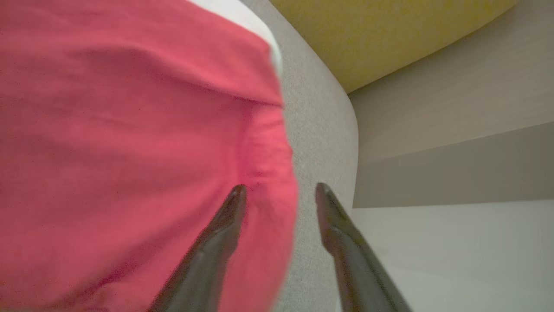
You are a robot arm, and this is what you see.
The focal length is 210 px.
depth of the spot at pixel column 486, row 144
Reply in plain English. The spot at pixel column 486, row 144 is at a depth of 28.7 cm.
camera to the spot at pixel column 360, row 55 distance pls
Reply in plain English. The camera sees the spot at pixel column 360, row 55 at a depth of 38.6 cm.
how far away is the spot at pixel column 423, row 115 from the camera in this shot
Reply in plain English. Relative to the camera, the spot at pixel column 423, row 115 sits at a depth of 35.7 cm.
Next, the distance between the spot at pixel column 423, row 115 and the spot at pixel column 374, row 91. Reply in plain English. The Euclidean distance from the spot at pixel column 423, row 115 to the spot at pixel column 374, row 91 measures 12.9 cm.
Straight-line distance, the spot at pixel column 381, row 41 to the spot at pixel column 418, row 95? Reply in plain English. distance from the spot at pixel column 381, row 41 to the spot at pixel column 418, row 95 is roughly 11.5 cm
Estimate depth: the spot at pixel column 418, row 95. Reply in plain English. Along the camera's viewing axis, the spot at pixel column 418, row 95 is 37.7 cm out.
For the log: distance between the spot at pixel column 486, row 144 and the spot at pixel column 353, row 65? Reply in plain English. Measured in 3D, the distance from the spot at pixel column 486, row 144 to the spot at pixel column 353, row 65 is 25.2 cm.
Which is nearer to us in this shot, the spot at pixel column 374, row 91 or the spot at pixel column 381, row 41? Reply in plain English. Between the spot at pixel column 374, row 91 and the spot at pixel column 381, row 41, the lens is nearest to the spot at pixel column 381, row 41.
